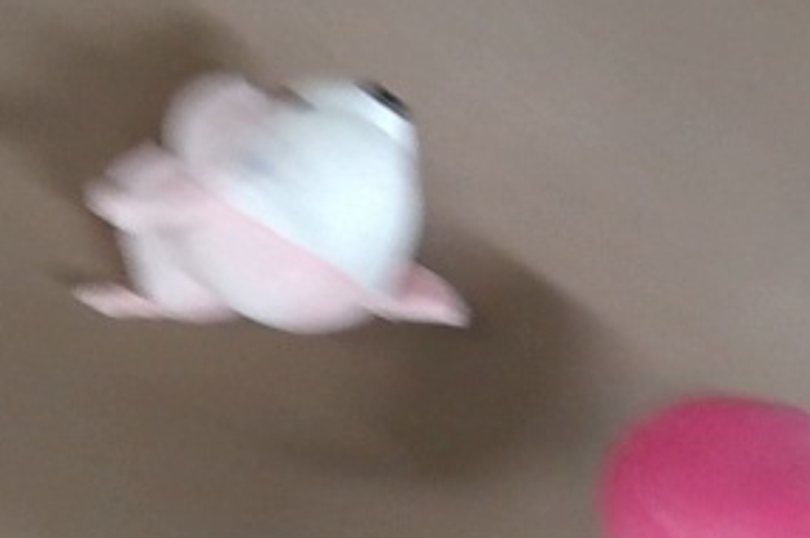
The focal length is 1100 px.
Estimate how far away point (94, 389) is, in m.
0.613
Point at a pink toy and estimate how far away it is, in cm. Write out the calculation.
Position in the image: (273, 208)
Edges: (271, 328), (283, 96)
Span in pixels = √((283 - 271)² + (328 - 96)²) = 232 px
Physical span ≈ 9.7 cm
Depth = focal length × physical span / span in pixels = 1100 × 9.7 / 232 = 46.0 cm
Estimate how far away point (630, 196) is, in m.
0.689
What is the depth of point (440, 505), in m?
0.732
